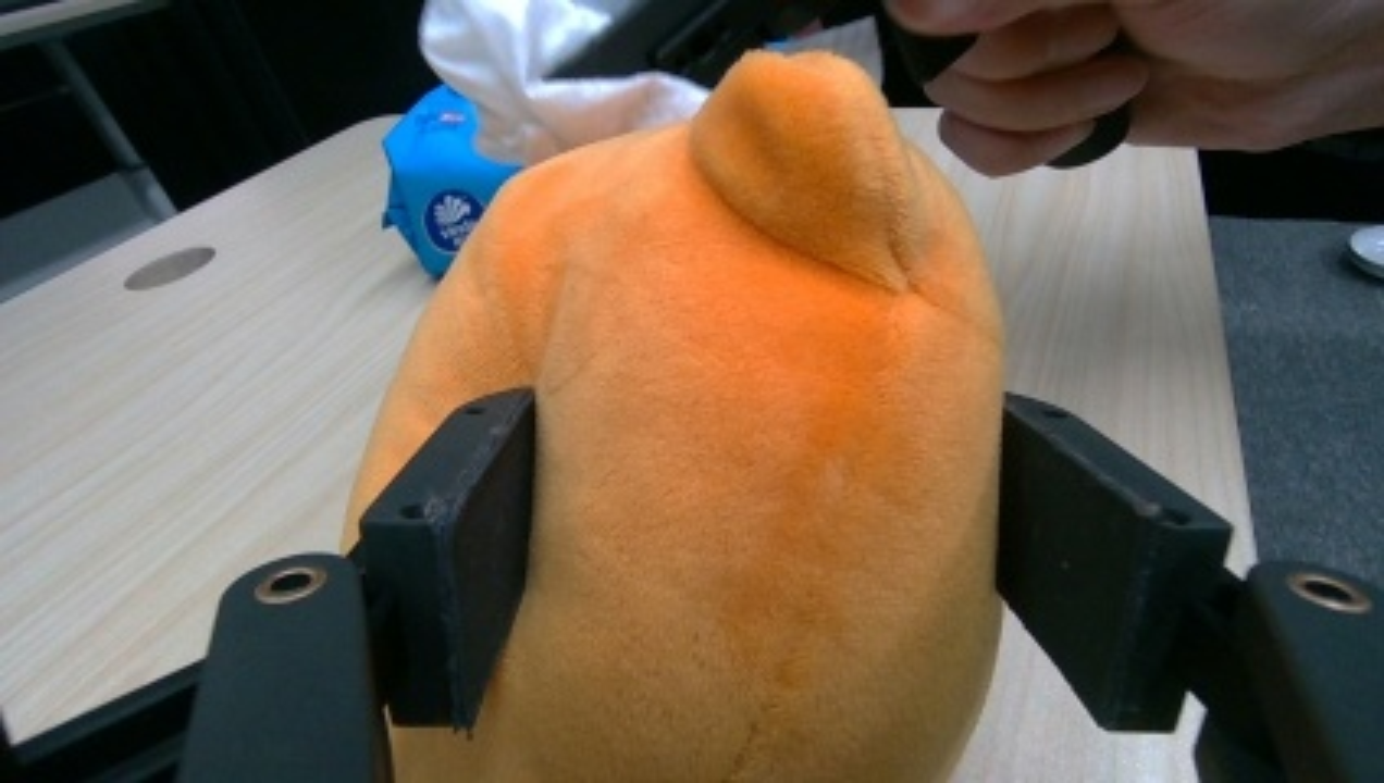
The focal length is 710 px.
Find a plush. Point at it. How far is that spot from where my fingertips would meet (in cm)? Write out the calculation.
Where the fingertips would meet: at (752, 439), depth ≈ 11.4 cm
Plush: at (719, 278), depth ≈ 8.4 cm
Forward = object depth - fingertip depth = 8.4 - 11.4 = -3.0 cm
Right of the fingertips ≈ -0.6 cm
Down from the fingertips ≈ -2.1 cm
Straight-line distance = sqrt(forward^2 + right^2 + down^2) = sqrt((-3.0)^2 + (-0.6)^2 + (-2.1)^2) = 3.7 cm
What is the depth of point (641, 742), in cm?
7.6
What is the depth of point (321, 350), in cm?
30.9
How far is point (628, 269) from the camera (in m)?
0.092
